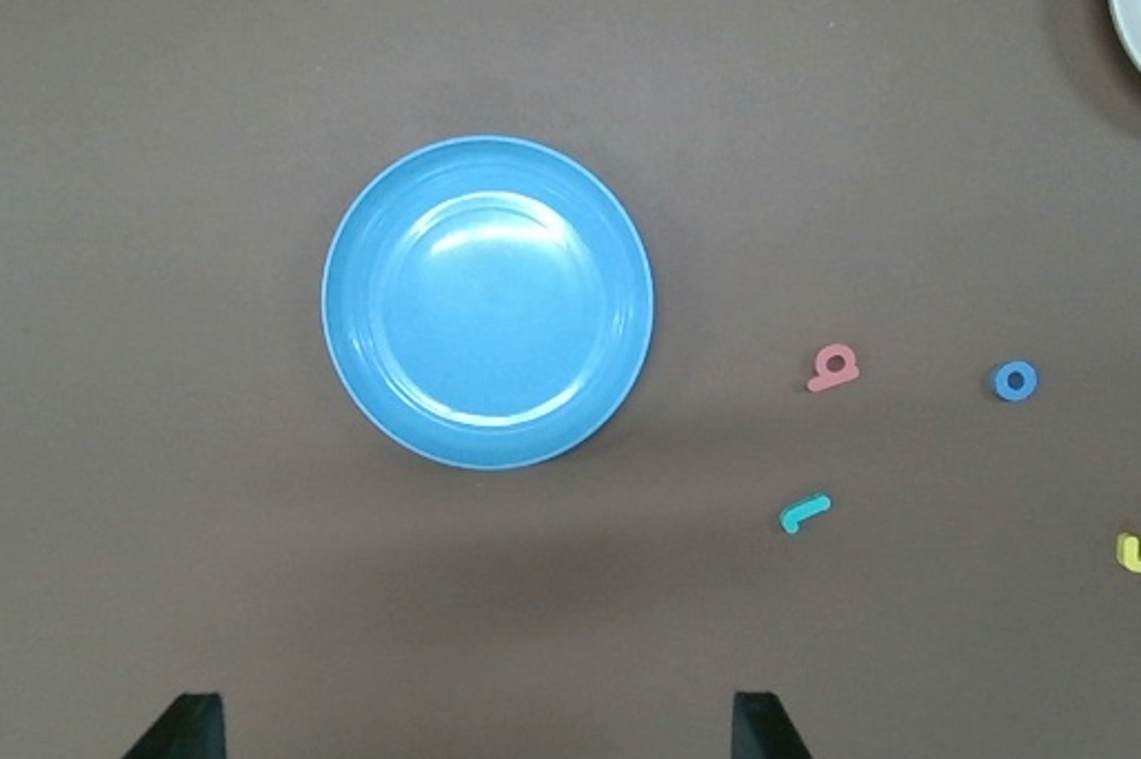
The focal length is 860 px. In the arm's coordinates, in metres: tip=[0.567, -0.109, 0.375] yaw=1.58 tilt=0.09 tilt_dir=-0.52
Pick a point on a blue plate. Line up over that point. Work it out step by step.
Blue plate: pixel (487, 298)
Where the gripper would land: (547, 384)
Offset right in the image ≈ -0.037 m
Offset up in the image ≈ 0.054 m
Image right, in the arm's axes = (cos(yaw), sin(yaw)) = (cos(1.58), sin(1.58)) = (-0.009, 1.000)
Image up, in the arm's axes = (-sin(yaw), cos(yaw)) = (-1.000, -0.009)
Move = offset right * image right + offset up * image up = -0.037 * (-0.009, 1.000) + 0.054 * (-1.000, -0.009) = (-0.054, -0.037) m
Goal = tip + move = (0.567, -0.109) + (-0.054, -0.037) = (0.513, -0.146) m
Length of the move = sqrt((-0.054)^2 + (-0.037)^2) = 0.065 m
Lined up before the move (within 0.02 m)? 0.065 >= 0.02, so no
